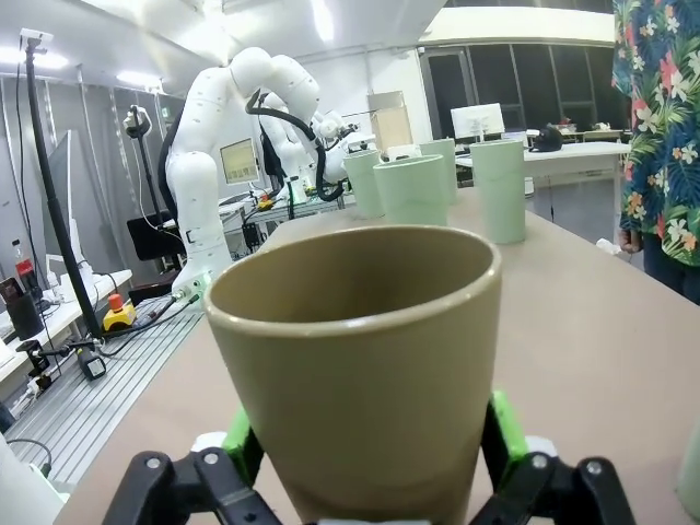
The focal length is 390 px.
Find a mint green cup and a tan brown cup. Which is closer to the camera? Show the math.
Mint green cup: at (409, 183), depth ≈ 43.7 cm
Tan brown cup: at (356, 334), depth ≈ 6.7 cm
Compare the depths: 6.7 < 43.7
Closer: tan brown cup
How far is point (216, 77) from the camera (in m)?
0.900
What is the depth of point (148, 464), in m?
0.081
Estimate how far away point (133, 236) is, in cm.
284.1
